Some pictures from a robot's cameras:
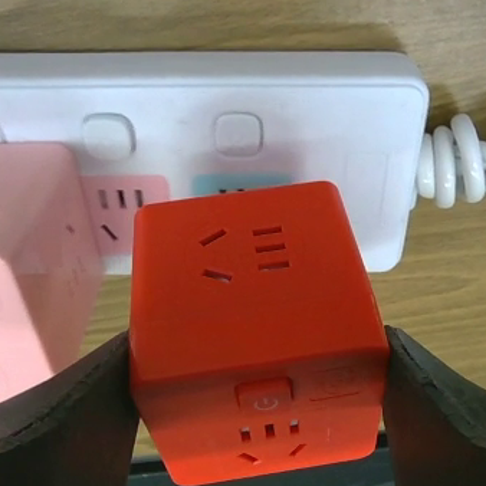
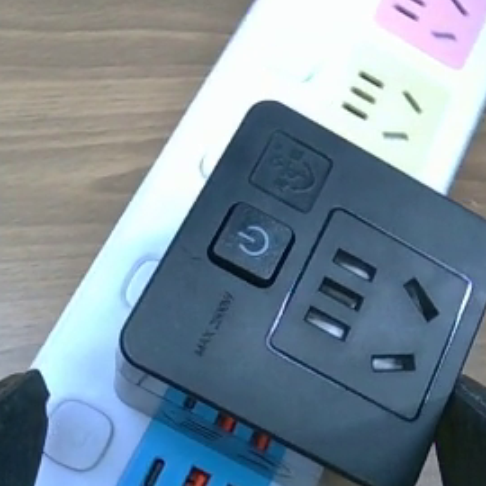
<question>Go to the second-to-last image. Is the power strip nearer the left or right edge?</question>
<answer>Left.</answer>
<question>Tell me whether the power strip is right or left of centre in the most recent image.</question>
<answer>Right.</answer>
